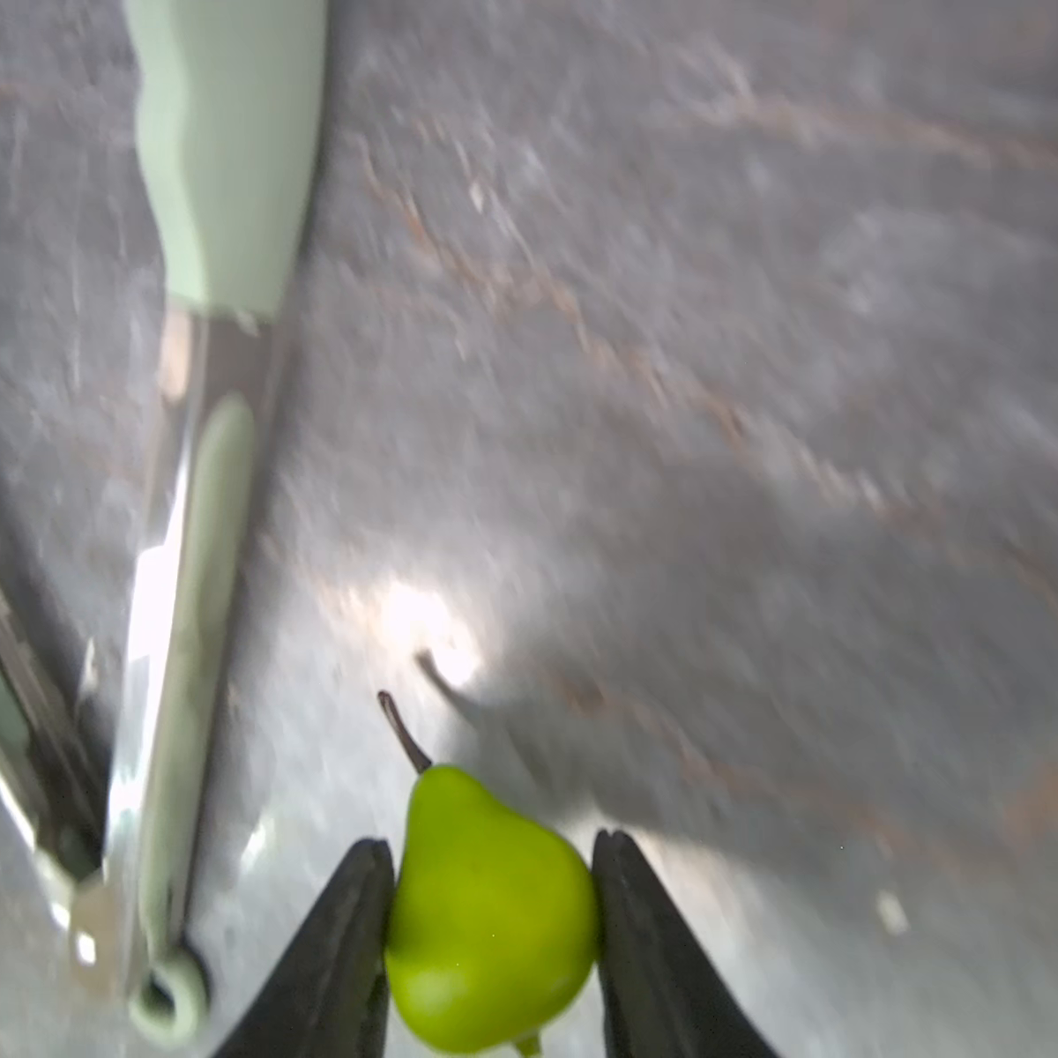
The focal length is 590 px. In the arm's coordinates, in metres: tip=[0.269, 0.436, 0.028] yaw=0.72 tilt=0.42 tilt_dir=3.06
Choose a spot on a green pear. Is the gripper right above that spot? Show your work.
Green pear: at (487, 916)
Where the gripper would land: (496, 866)
Error right in the image ≈ 0.004 m
Error up in the image ≈ 0.008 m (measured in the arm's xy plane; from this camera angle, the point appears below the landing spot)
Image right, in the arm's axes = (cos(yaw), sin(yaw)) = (cos(0.72), sin(0.72)) = (0.752, 0.659)
Image up, in the arm's axes = (-sin(yaw), cos(yaw)) = (-0.659, 0.752)
Move = error right × image right + error up × image up = 0.004 × (0.752, 0.659) + 0.008 × (-0.659, 0.752) = (-0.002, 0.009) m
Target = tip + move = (0.269, 0.436) + (-0.002, 0.009) = (0.267, 0.445) m
Distance to move = √((-0.002)² + 0.009²) = 0.009 m
Lined up (within 0.02 m)? 0.009 < 0.02, so yes
